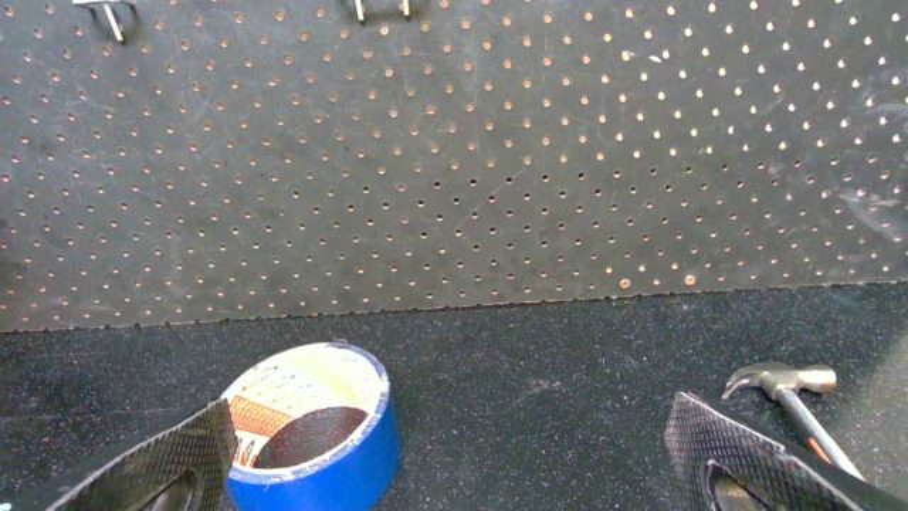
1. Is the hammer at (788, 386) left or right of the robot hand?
right
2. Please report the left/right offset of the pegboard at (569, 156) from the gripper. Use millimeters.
right: 77
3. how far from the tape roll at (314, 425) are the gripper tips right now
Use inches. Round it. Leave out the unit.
8
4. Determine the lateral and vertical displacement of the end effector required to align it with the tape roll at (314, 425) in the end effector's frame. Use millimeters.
left: 85 / down: 145
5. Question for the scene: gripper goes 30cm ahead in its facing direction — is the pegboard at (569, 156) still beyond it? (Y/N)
N
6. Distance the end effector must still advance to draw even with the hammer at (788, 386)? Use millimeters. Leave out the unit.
128
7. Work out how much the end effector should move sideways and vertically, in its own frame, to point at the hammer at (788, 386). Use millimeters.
right: 189 / down: 115
